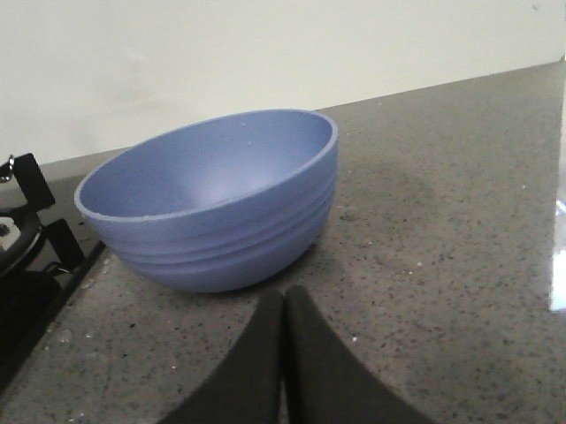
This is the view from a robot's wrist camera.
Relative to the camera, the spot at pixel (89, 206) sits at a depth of 23.2 cm.
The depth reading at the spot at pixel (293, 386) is 9.0 cm.
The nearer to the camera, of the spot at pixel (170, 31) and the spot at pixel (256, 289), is the spot at pixel (256, 289).
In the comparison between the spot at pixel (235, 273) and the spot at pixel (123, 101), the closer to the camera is the spot at pixel (235, 273).
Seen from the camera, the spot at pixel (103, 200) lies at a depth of 25.7 cm.
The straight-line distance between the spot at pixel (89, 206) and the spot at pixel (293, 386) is 18.1 cm.
